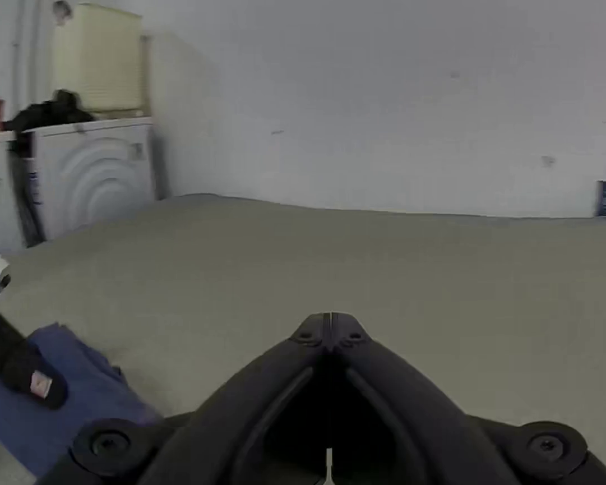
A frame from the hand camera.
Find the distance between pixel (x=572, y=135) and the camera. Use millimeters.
733 mm

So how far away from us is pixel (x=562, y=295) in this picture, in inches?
16.9 in

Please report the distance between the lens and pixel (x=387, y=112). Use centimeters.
96.7 cm

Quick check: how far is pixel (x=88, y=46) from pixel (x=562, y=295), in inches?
63.2 in

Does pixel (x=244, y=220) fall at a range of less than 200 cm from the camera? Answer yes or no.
Yes

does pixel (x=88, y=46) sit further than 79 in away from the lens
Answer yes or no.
No

